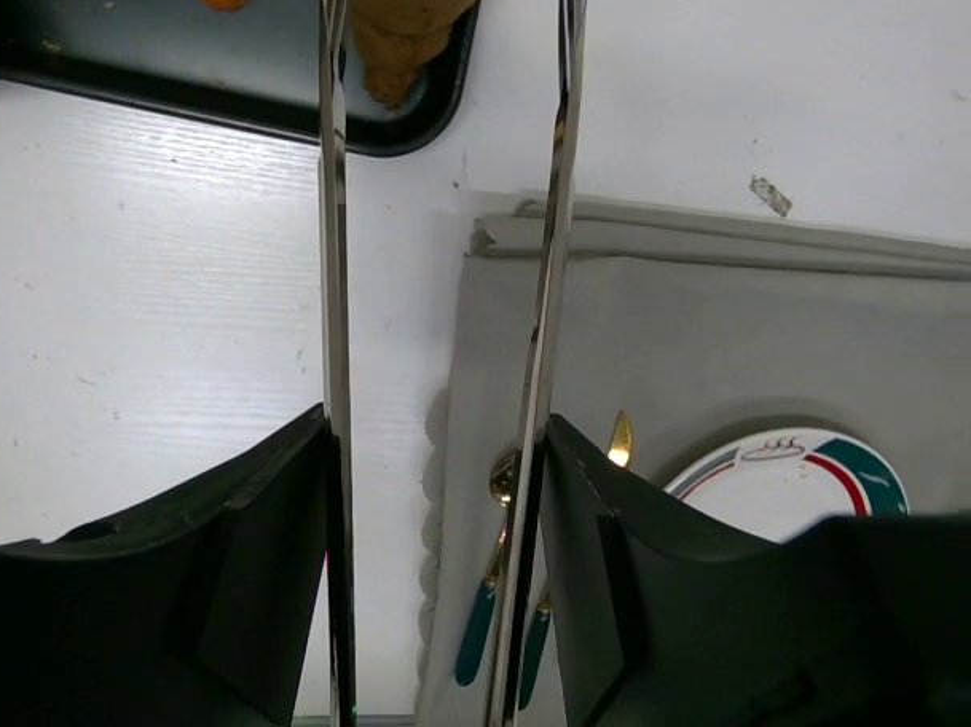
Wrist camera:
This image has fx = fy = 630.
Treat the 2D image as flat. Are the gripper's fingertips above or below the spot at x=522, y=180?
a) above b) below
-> b) below
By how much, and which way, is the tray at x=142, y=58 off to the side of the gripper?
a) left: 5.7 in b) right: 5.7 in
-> a) left: 5.7 in
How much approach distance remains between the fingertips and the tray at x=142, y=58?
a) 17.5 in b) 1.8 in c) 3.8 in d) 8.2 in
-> d) 8.2 in
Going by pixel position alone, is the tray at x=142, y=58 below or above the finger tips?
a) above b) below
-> a) above
